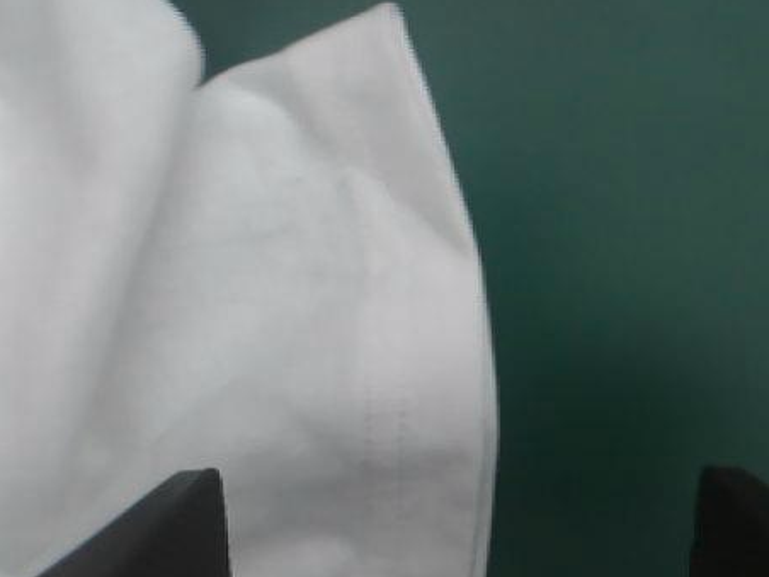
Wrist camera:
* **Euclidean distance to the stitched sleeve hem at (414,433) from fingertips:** 1.7 inches.
